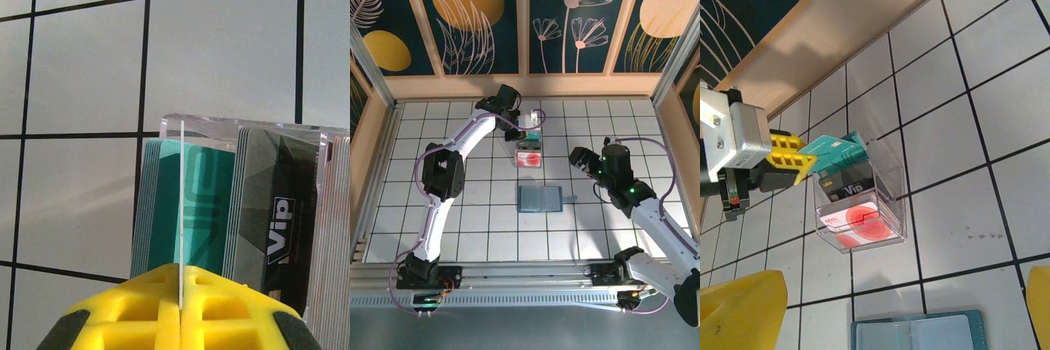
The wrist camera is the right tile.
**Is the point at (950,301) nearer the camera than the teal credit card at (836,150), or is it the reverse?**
The point at (950,301)

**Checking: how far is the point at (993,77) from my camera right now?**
About 32.1 cm

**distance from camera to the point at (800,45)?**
About 55.0 cm

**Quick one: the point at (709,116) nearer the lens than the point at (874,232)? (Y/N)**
Y

